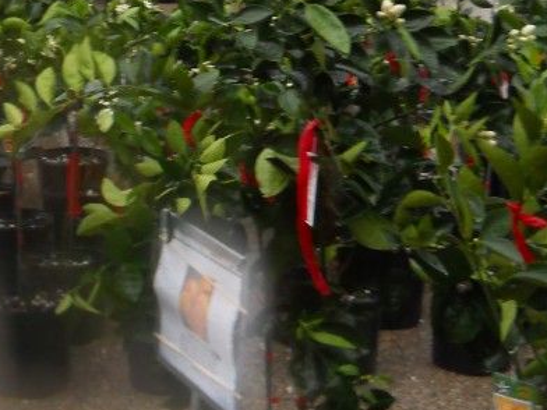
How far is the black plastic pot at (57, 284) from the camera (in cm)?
484.4
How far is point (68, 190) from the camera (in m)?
5.723
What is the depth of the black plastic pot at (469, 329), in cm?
290.2
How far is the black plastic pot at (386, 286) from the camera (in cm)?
313.3
